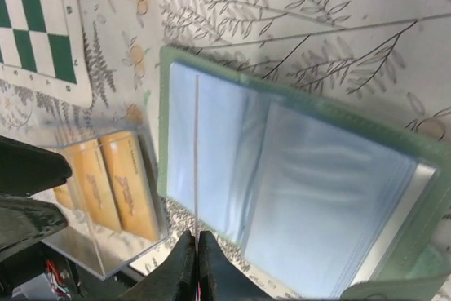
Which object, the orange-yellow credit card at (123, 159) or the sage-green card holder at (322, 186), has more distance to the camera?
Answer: The orange-yellow credit card
